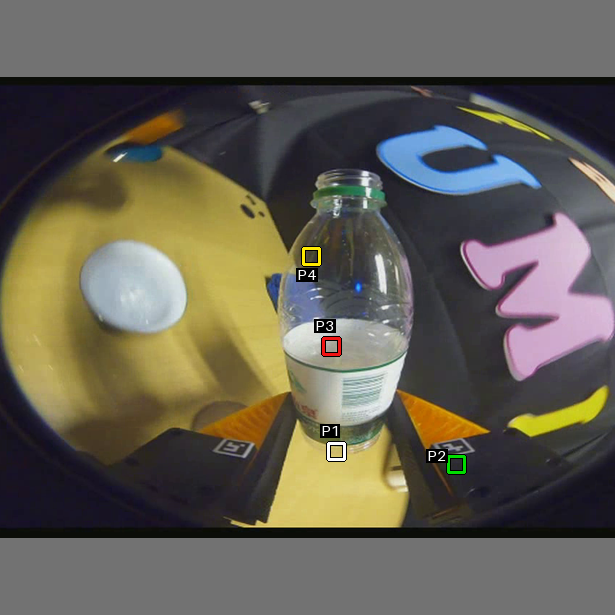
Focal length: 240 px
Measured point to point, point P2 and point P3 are 7 centimeters apart.
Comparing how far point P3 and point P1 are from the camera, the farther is point P1.
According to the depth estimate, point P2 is 5 centimeters from the camera.
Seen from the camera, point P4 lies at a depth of 10 centimeters.
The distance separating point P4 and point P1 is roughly 13 centimeters.
